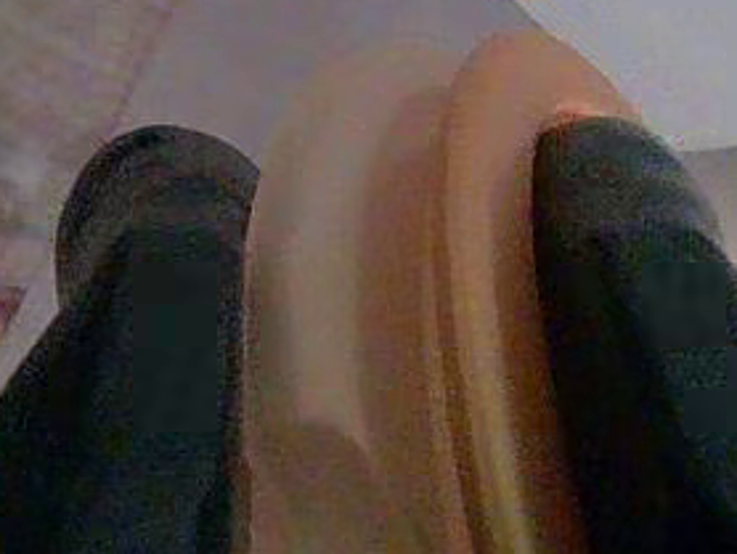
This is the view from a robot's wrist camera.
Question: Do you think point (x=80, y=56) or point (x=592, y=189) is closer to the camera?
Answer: Point (x=592, y=189)

